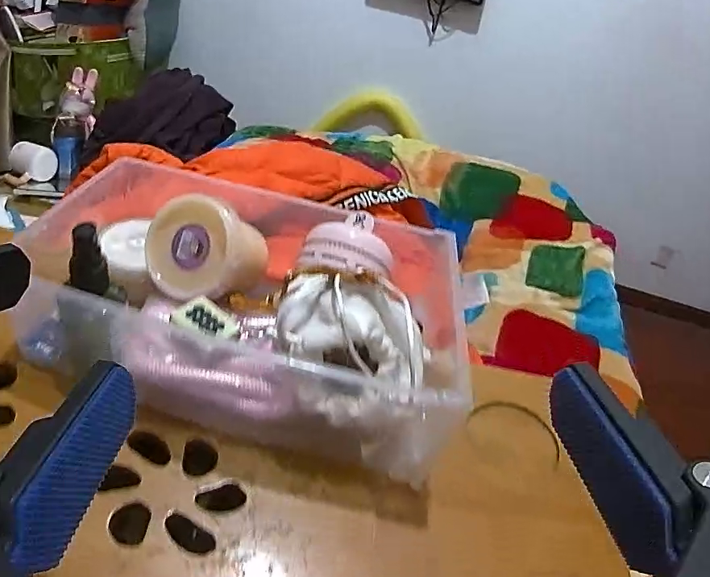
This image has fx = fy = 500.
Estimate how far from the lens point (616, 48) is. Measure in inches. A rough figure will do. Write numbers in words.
fifty-eight inches
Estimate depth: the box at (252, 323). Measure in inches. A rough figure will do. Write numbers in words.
eleven inches
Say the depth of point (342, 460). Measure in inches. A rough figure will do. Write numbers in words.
ten inches
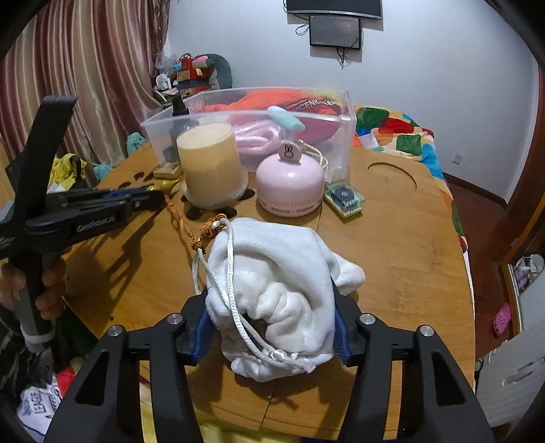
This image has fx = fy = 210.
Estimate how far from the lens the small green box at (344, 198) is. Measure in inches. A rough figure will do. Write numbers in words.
seven inches
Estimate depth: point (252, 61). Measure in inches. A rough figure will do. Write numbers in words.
fifty-seven inches
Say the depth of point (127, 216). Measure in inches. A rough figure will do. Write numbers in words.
five inches
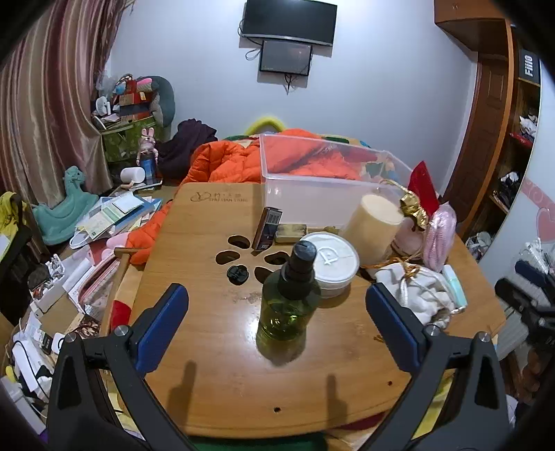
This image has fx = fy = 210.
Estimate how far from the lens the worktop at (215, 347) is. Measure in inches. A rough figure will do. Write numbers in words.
six inches
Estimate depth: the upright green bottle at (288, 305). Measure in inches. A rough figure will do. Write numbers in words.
five inches
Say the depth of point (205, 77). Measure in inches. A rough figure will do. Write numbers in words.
fifty-six inches
